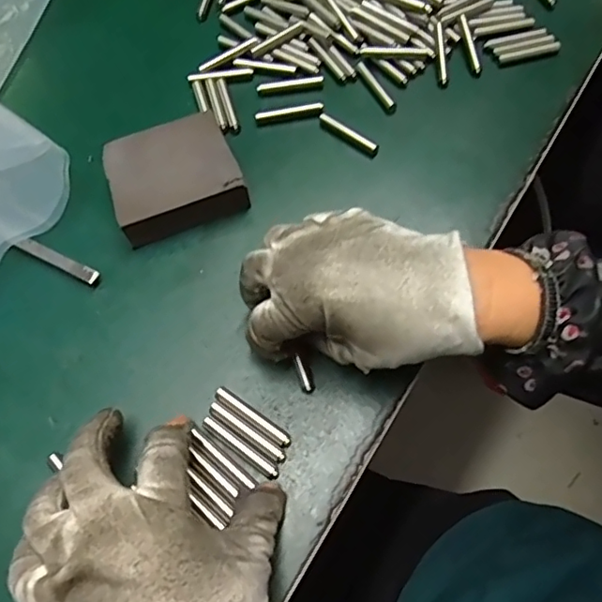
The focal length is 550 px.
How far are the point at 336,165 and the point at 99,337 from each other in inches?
7.55

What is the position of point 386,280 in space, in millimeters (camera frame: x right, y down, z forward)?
(39, -9, 251)

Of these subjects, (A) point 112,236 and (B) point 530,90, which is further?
(B) point 530,90

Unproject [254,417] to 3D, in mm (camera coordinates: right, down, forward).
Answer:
(-25, 63, 297)

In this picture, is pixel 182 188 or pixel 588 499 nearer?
pixel 182 188

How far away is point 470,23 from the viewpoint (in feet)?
1.369

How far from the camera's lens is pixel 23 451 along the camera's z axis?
0.985 feet

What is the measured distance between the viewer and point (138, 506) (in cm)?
23.4

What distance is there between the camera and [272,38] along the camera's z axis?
0.422 meters

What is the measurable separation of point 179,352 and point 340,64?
0.246 meters

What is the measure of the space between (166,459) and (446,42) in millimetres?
357

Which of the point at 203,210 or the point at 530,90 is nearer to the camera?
the point at 203,210

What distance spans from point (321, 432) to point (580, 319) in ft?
0.459

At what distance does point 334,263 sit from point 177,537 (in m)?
0.137

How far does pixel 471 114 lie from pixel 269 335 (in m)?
0.235

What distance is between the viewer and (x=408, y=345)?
254 millimetres

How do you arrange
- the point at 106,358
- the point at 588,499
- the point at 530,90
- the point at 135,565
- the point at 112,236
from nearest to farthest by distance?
the point at 135,565, the point at 106,358, the point at 112,236, the point at 530,90, the point at 588,499

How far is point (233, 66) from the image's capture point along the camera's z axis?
0.412 meters

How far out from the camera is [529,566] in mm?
323

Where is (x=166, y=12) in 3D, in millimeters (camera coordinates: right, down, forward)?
(-122, -262, 499)

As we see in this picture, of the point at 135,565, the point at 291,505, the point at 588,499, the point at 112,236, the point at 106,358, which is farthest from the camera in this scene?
the point at 588,499

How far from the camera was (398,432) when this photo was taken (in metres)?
1.103

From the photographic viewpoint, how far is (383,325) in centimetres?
25.0
